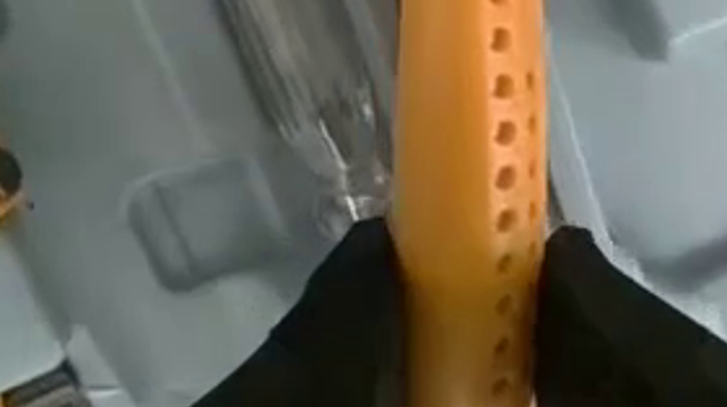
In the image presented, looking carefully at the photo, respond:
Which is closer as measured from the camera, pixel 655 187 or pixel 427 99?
pixel 427 99

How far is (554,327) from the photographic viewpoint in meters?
0.085

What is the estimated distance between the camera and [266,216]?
12.7 cm

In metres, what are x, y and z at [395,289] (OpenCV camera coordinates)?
(0.003, 0.009, 0.089)

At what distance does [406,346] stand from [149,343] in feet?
0.159

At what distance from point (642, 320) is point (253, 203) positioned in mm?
64

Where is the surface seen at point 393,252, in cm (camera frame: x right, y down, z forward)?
(0.3, 0.5, 9.6)

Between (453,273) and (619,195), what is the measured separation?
0.196ft

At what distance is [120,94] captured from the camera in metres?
0.116

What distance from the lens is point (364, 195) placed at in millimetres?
126

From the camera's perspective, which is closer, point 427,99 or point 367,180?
point 427,99

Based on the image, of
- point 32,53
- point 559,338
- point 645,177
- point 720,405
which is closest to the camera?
point 720,405

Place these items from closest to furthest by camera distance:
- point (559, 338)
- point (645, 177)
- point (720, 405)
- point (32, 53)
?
point (720, 405), point (559, 338), point (32, 53), point (645, 177)

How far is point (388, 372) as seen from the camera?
0.070m

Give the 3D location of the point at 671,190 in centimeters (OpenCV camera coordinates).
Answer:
(5.1, -0.2, 14.0)

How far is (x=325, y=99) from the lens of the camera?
0.397 ft

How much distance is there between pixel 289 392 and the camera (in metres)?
0.066

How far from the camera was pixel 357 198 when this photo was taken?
126 mm

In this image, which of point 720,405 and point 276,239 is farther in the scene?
point 276,239

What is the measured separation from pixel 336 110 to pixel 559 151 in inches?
1.42

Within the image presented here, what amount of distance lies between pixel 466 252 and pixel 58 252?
62 millimetres

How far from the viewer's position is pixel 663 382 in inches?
2.64

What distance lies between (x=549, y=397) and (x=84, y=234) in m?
0.068
